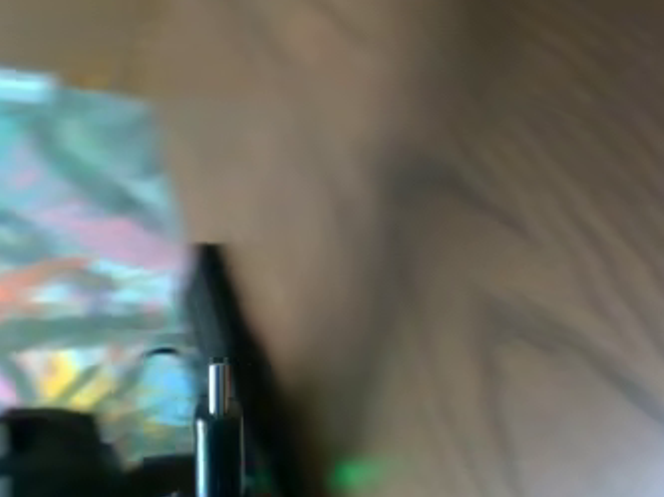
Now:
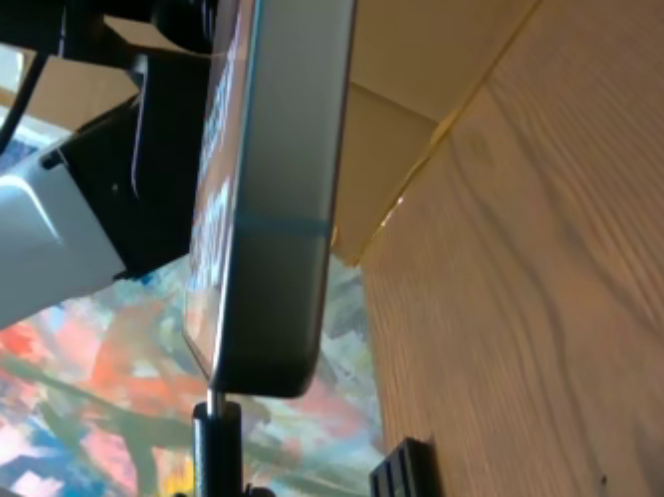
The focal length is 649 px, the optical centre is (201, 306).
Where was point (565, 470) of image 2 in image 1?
[314, 208]
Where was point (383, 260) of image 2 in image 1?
[152, 78]
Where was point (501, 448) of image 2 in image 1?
[267, 214]
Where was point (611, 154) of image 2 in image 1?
out of view
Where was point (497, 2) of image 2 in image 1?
out of view
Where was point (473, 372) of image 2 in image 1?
[235, 151]
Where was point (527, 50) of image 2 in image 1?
out of view
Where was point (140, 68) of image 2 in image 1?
moved
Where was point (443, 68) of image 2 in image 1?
out of view
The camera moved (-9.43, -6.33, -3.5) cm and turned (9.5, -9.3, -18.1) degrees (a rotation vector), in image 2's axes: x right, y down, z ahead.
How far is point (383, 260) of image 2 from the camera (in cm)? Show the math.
Same point in image 1: (152, 78)
Lens distortion: small
Without the rotation = (152, 78) rotated by (-9.5, 9.3, 18.1) degrees = (310, 203)
Disparity in x = 310 - 383 = -73 px
Pixels from centre = 310 - 201 = 109 px
Depth = (focal length · move right - pixels from centre · move ahead) / disparity = (649 · (-9.43) - 109 · (-3.5)) / (-73) = (-6120.07 - (-381.5)) / (-73) = -5738.57 / (-73) = 78.6 cm
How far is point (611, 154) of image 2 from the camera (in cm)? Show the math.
Same point in image 1: out of view, so can't triangulate
Depth ≈ 45.5 cm
